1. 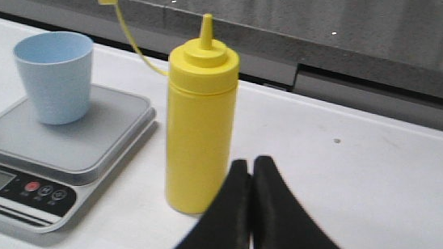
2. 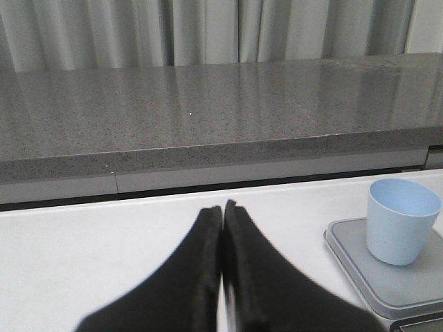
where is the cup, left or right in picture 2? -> Right
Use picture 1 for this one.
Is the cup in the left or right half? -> Left
